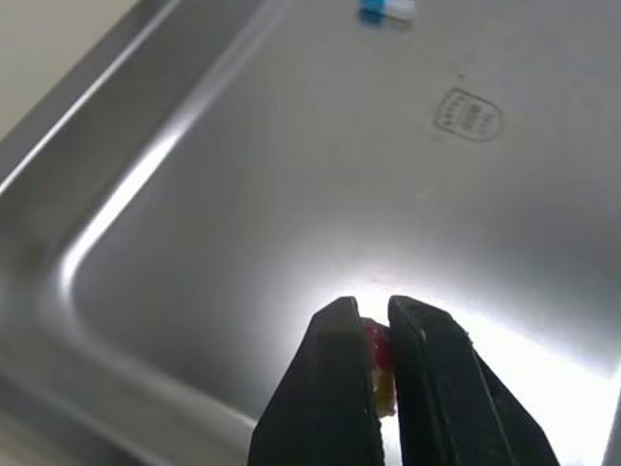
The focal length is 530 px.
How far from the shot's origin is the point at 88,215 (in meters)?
0.171

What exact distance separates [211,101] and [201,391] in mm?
105

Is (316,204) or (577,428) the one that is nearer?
(577,428)

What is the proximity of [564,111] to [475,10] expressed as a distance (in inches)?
2.30

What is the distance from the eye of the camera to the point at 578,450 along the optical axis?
0.134m

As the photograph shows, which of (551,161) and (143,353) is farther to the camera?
(551,161)

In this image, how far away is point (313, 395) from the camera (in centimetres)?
6.7

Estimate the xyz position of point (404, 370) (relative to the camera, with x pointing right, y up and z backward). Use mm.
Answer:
(15, -21, -81)

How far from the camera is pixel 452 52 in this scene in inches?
8.13

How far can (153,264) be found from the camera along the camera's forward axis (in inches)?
6.45

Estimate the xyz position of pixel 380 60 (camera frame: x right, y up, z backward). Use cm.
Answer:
(2.7, 6.5, -20.5)

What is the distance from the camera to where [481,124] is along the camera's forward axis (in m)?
0.189

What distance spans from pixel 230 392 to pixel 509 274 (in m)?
0.090

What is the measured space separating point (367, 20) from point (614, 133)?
0.335 feet

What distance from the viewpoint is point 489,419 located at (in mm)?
63

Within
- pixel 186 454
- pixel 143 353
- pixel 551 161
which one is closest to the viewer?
pixel 186 454

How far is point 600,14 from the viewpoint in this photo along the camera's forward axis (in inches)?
8.49
